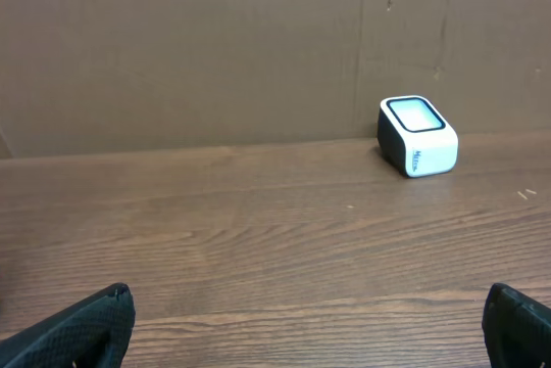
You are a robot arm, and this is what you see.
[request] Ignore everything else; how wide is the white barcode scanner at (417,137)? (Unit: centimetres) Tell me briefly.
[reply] Edge to edge, the white barcode scanner at (417,137) spans 11.7cm.
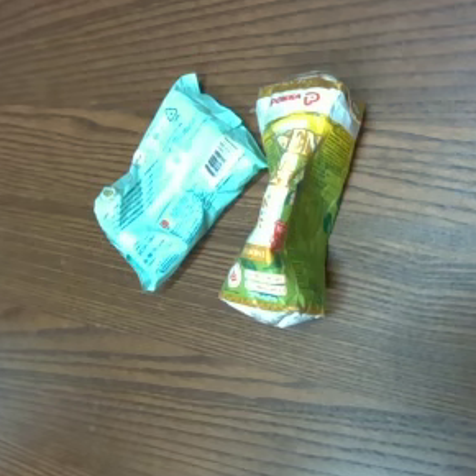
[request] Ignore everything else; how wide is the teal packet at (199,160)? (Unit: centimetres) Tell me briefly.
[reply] Edge to edge, the teal packet at (199,160) spans 7.2cm.
